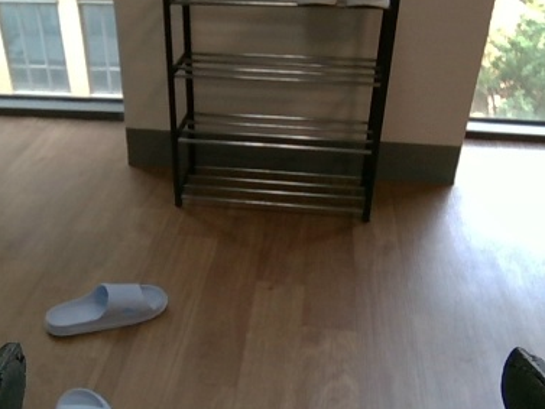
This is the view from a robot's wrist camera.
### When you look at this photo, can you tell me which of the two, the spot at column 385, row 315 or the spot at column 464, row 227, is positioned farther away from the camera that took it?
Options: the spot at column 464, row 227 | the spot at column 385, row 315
the spot at column 464, row 227

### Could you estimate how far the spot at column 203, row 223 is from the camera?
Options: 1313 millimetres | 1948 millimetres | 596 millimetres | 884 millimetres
1313 millimetres

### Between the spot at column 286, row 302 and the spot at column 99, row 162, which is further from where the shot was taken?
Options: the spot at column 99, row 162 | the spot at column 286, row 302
the spot at column 99, row 162

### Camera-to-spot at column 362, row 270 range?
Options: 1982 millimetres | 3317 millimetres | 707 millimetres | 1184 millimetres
1184 millimetres

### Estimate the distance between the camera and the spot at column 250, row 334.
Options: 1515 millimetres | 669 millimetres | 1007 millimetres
1007 millimetres

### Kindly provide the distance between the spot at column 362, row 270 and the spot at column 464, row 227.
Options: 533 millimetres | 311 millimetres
311 millimetres

